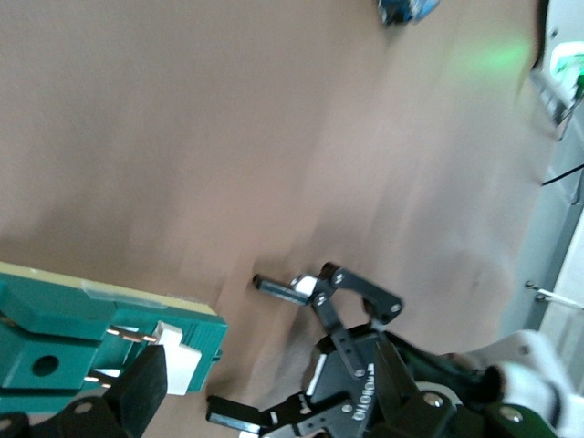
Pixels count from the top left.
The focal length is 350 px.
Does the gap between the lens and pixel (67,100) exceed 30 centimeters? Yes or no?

No

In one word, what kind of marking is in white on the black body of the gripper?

Lettering

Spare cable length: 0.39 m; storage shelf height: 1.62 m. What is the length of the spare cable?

0.39 m

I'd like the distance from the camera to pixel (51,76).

15.2 centimeters

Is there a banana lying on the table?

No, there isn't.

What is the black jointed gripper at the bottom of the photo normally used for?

Grasping and holding objects

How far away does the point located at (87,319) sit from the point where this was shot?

13.9 centimeters

